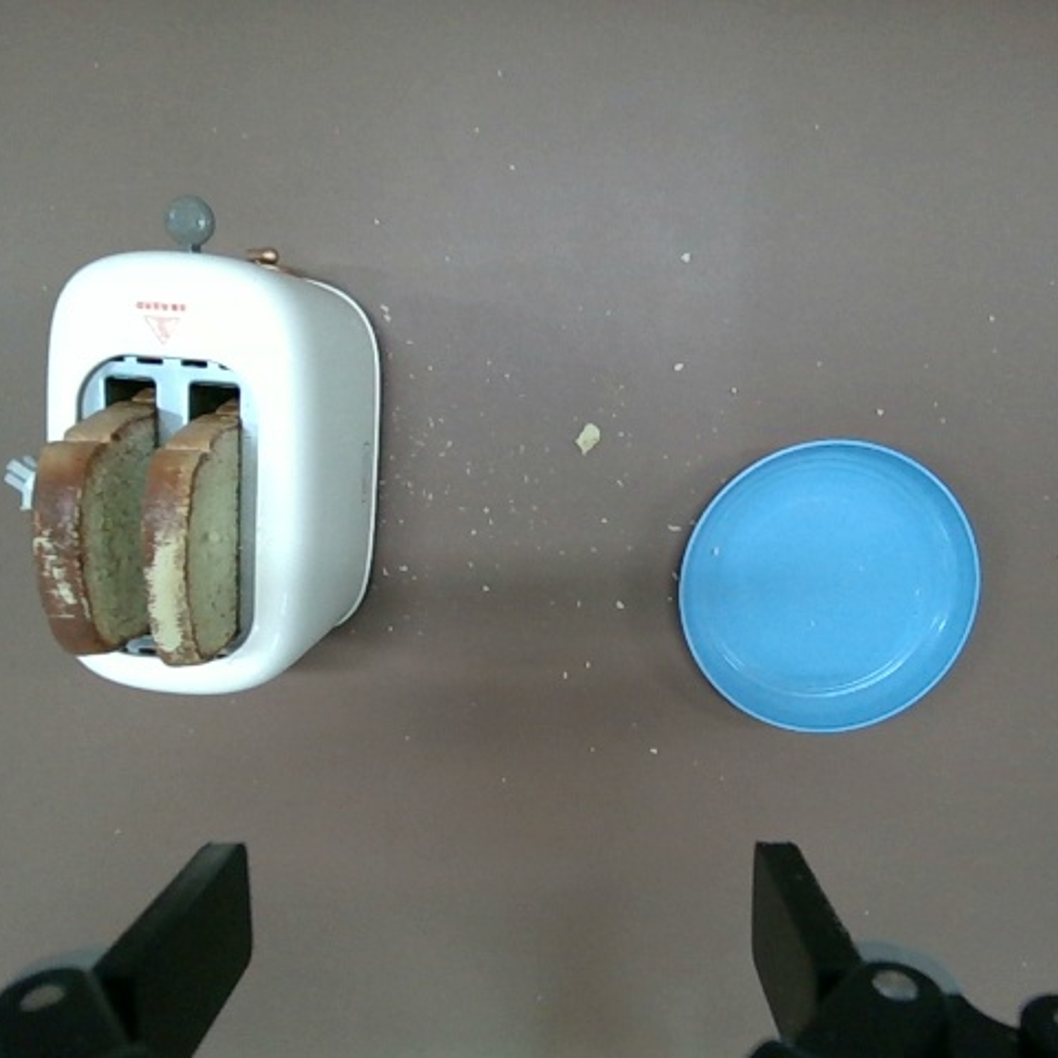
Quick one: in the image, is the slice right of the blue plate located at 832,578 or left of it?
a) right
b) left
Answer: b) left
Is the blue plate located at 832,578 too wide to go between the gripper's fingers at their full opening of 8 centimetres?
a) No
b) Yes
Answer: b) Yes
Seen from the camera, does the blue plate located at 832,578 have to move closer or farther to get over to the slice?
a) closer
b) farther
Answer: a) closer
